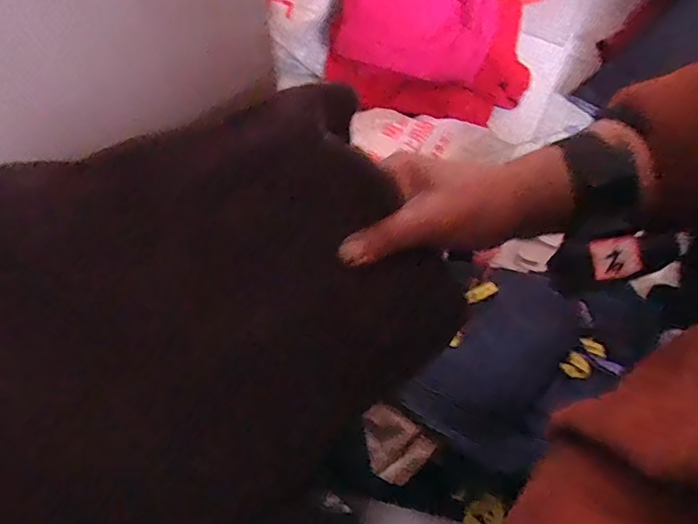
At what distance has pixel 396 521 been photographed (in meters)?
0.676

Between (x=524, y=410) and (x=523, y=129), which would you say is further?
(x=523, y=129)

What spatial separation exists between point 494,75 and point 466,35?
0.297ft

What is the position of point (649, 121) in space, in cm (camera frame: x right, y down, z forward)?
(22.0, -10.3, 39.2)

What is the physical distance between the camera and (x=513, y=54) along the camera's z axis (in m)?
0.836

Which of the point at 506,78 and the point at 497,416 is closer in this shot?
the point at 497,416

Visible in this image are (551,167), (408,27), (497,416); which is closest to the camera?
(551,167)

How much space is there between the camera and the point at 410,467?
0.658 metres

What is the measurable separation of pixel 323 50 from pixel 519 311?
0.497 m

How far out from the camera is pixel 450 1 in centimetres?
72.4

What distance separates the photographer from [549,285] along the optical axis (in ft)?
2.300

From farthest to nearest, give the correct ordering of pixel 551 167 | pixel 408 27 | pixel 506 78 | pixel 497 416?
pixel 506 78, pixel 408 27, pixel 497 416, pixel 551 167

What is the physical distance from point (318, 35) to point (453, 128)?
270 mm

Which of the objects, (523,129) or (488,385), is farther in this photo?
(523,129)

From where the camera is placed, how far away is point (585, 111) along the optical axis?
2.859ft

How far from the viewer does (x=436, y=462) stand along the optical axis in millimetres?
667

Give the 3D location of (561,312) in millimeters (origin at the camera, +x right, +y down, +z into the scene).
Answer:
(282, 66, 711)

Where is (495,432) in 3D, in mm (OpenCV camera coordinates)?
(184, 215, 672)

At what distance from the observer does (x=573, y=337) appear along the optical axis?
71.2cm

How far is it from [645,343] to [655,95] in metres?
0.419

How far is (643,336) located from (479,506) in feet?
0.985

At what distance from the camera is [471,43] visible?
0.777 meters

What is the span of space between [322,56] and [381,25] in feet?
0.349
